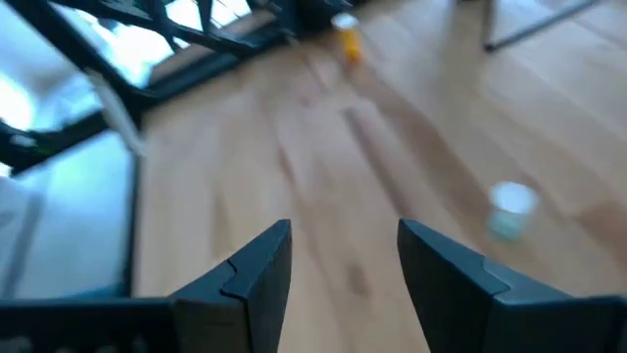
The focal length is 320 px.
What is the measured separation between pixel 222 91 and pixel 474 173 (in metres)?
0.427

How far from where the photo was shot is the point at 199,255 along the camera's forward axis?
0.377 meters

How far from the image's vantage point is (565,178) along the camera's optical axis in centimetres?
29.7

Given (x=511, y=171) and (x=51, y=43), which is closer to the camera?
(x=511, y=171)

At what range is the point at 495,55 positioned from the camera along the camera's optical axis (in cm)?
41.0

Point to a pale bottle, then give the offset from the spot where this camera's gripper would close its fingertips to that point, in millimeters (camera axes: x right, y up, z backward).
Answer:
(509,210), offset (133, -7, -129)

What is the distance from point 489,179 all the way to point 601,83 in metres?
0.170

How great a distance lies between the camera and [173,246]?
0.397 meters

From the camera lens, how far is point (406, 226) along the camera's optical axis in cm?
10.1

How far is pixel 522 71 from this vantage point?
15.04 inches

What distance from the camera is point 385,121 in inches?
15.95

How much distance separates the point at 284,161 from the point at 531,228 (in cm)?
28.1

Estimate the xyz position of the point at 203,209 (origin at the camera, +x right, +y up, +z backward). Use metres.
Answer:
(-0.152, -0.043, -0.416)

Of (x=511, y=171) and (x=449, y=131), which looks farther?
(x=449, y=131)

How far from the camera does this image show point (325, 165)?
395 millimetres

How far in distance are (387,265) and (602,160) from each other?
0.225 m

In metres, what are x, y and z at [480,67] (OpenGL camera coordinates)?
(0.207, 0.141, -0.406)

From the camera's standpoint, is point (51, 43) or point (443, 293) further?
point (51, 43)
